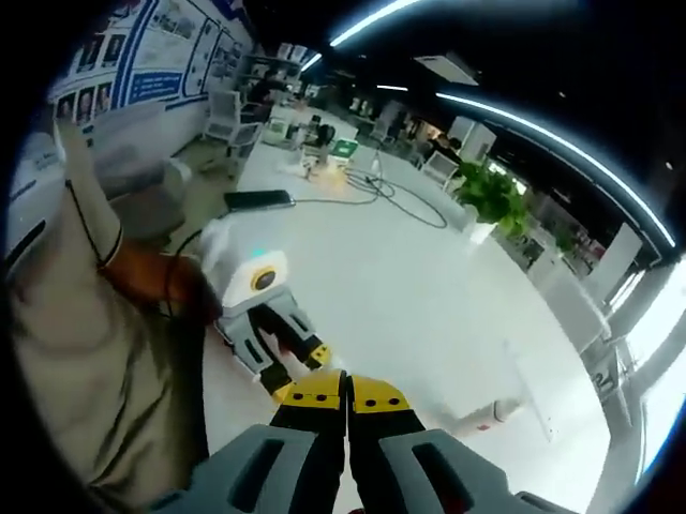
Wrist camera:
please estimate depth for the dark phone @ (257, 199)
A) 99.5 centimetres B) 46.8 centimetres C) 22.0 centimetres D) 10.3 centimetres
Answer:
B
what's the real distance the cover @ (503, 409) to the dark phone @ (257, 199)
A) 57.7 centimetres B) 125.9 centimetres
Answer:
A
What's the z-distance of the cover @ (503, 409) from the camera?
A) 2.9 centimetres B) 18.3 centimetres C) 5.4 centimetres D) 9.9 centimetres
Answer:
B
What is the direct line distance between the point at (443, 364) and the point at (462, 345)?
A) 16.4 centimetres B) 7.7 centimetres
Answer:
B
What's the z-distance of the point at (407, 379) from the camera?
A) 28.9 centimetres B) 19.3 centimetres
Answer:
A
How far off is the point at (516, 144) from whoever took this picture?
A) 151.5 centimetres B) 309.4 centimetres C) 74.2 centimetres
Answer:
B
